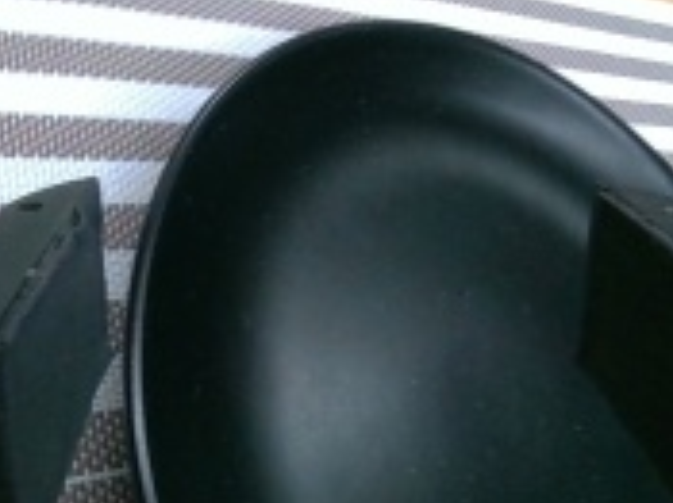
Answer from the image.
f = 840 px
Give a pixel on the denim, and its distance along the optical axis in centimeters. I don't see the denim anywhere in the frame.
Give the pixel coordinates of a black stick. I can't see the black stick here.
